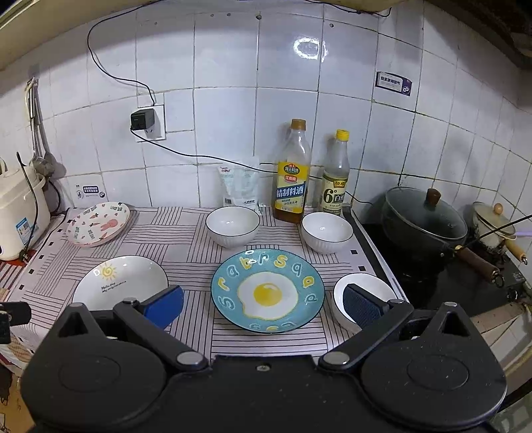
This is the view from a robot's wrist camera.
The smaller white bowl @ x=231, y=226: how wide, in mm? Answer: Roughly 112 millimeters.
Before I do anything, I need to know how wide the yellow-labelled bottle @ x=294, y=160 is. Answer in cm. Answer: Approximately 7.4 centimeters.
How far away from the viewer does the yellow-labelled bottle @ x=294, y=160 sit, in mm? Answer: I'd say 545 millimeters.
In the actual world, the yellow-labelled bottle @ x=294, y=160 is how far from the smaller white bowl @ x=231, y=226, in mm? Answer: Roughly 210 millimeters.
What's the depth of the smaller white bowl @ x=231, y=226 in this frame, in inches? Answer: It's 22.6 inches away.
